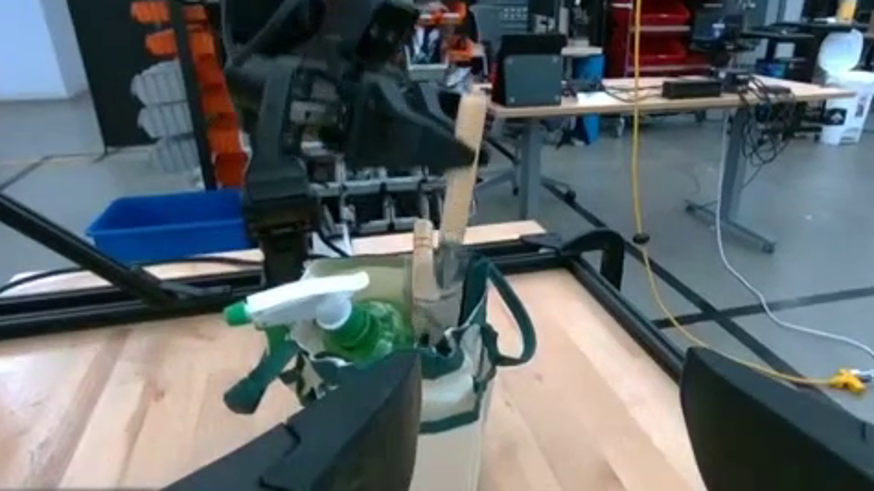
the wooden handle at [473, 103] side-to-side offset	left: 0.8 inches
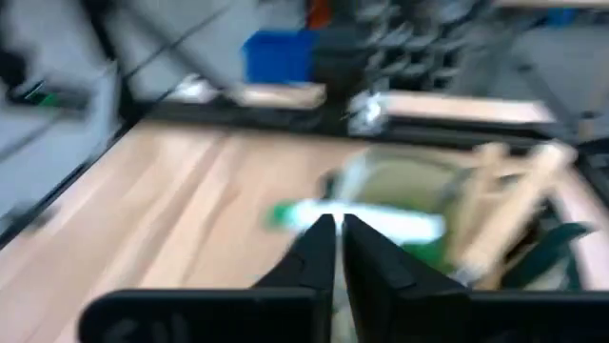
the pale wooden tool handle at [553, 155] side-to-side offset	right: 6.4 inches
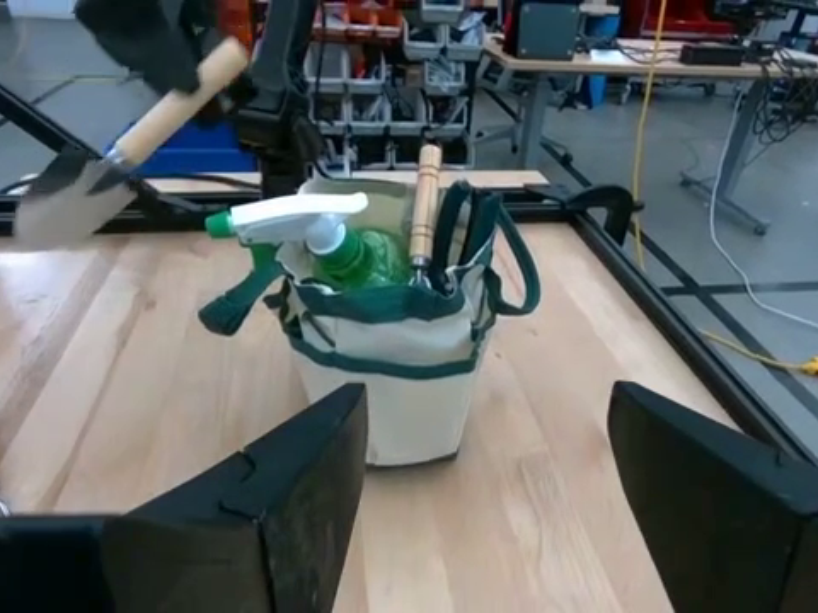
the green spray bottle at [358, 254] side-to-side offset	left: 2.4 inches
